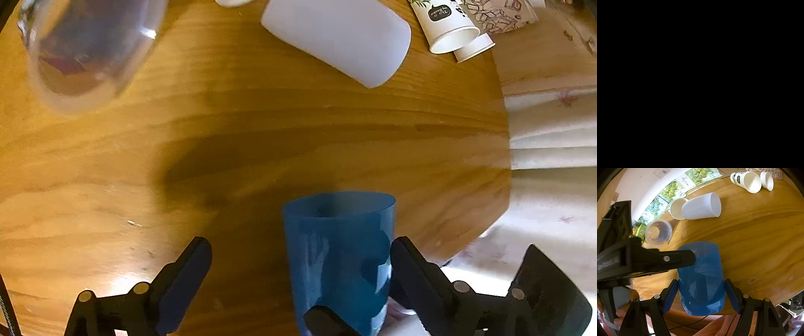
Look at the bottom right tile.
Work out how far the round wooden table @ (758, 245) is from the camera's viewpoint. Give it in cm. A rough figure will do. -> Somewhere near 11 cm.
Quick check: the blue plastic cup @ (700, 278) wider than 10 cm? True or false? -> false
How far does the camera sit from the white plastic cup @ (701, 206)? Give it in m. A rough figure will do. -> Estimated at 0.14 m.
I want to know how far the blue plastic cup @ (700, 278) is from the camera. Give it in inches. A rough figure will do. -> The camera is 4 in from the blue plastic cup @ (700, 278).
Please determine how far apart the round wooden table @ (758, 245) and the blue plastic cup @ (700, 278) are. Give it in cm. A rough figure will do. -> Close to 11 cm.
